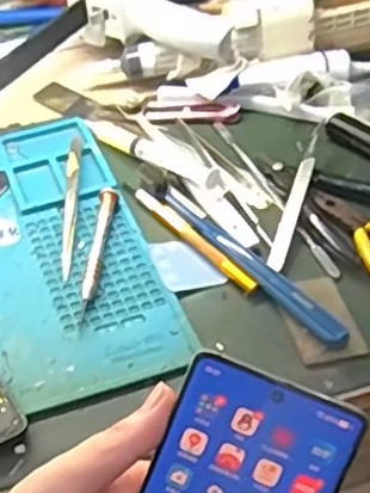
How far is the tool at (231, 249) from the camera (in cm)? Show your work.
Opposite edges: (142, 171), (346, 346)
Actual span parallel to the image plane ~ 16.7 cm
Span in the image = sqrt((346 - 142)**2 + (346 - 171)**2) = 269 px
Focal length ~ 720 px
Distance = focal length * actual span / span in the image = 720 * 16.7 / 269 = 44.7 cm
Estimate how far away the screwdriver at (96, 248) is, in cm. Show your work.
Opposite edges: (108, 188), (82, 323)
Actual span parallel to the image plane ~ 8.6 cm
Span in the image = sqrt((108 - 82)**2 + (323 - 188)**2) = 137 px
Distance = focal length * actual span / span in the image = 720 * 8.6 / 137 = 45.2 cm
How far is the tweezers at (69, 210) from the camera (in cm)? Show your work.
Opposite edges: (75, 137), (64, 282)
Actual span parallel to the image plane ~ 9.8 cm
Span in the image = sqrt((75 - 64)**2 + (282 - 137)**2) = 145 px
Distance = focal length * actual span / span in the image = 720 * 9.8 / 145 = 48.7 cm
